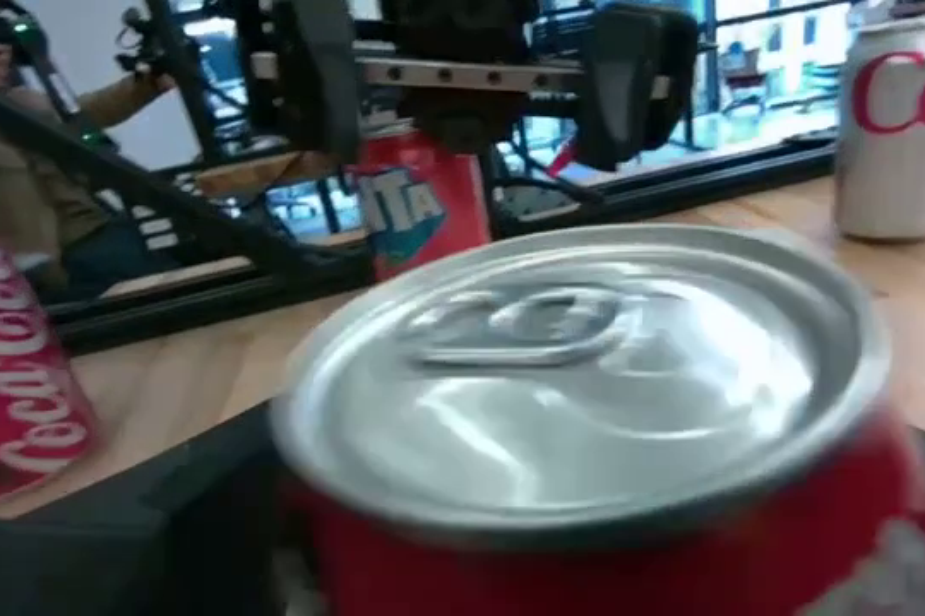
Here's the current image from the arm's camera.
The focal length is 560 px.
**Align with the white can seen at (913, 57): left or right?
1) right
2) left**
1)

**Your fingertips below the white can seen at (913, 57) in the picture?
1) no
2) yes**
2)

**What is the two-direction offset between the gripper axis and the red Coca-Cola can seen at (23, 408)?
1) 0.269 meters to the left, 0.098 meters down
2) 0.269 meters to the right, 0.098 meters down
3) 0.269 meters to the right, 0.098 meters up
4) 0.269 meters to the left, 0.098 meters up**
1)

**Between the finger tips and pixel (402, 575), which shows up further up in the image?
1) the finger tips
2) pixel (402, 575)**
1)

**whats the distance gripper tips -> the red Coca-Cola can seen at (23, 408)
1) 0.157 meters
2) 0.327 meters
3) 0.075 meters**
2)

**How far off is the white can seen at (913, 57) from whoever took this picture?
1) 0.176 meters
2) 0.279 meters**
2)

